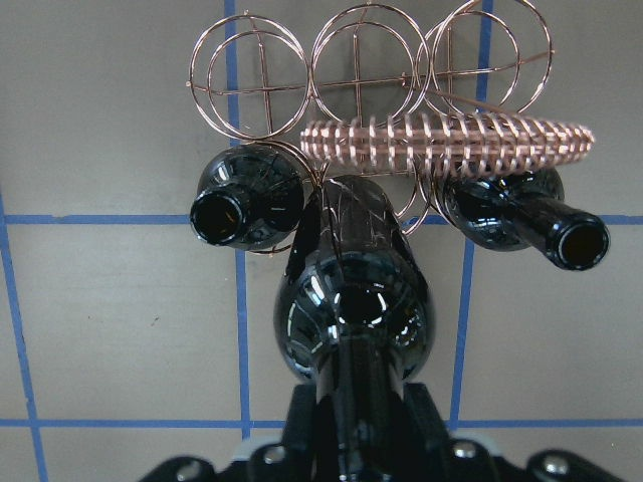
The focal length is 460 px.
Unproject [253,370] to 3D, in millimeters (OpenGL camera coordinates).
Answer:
(-82, -147, -517)

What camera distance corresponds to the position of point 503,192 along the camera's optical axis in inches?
11.58

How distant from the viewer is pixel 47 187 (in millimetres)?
467

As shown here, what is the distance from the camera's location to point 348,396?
13.9 centimetres

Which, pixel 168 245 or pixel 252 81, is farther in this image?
pixel 168 245

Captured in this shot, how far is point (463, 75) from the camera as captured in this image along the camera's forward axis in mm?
445

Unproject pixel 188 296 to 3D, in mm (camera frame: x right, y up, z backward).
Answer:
(-149, -63, -496)

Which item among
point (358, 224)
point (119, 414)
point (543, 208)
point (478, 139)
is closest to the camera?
point (478, 139)

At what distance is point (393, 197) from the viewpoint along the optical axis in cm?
47.0

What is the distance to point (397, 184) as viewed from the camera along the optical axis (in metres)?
0.467

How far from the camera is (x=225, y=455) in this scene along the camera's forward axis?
54.4cm

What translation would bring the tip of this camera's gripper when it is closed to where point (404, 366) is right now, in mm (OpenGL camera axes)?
(18, 11, -17)

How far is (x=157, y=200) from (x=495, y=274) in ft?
1.181

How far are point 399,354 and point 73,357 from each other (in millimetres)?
466

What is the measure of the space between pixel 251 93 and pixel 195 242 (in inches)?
6.33

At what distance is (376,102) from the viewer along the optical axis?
1.473ft

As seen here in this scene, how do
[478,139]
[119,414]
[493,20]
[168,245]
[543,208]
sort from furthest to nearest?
[119,414] > [168,245] > [493,20] > [543,208] > [478,139]

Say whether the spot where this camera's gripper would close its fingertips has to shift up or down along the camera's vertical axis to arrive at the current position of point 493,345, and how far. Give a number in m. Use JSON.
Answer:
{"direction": "down", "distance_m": 0.059}

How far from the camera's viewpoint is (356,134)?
144mm

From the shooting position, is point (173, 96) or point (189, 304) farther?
point (189, 304)

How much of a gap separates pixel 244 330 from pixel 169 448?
0.579 ft

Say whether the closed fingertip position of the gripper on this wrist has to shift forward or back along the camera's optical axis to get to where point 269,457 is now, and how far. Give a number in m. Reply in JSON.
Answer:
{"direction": "back", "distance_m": 0.050}

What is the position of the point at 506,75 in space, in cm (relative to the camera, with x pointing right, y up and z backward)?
(17.2, 15.6, -44.5)

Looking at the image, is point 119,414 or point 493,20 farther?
point 119,414

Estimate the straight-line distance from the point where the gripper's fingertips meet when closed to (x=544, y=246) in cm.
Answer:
13.7

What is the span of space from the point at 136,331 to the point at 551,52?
0.507 metres

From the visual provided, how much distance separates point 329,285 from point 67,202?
394mm
